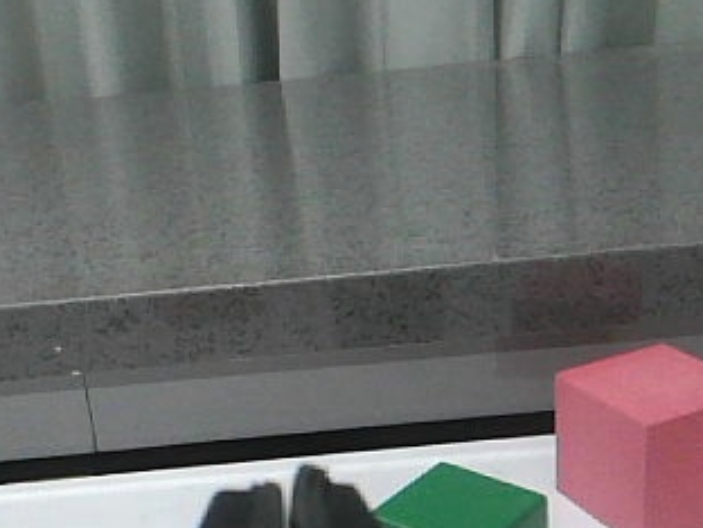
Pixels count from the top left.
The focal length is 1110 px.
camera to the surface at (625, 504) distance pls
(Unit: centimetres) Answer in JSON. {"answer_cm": 46.9}
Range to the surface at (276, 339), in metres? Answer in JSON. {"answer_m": 0.536}
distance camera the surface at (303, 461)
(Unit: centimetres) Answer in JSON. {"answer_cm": 55.8}
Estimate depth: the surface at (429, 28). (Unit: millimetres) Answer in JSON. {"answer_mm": 1093}
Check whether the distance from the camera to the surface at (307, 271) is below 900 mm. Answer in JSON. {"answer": true}
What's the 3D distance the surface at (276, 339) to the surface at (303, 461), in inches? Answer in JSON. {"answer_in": 2.7}
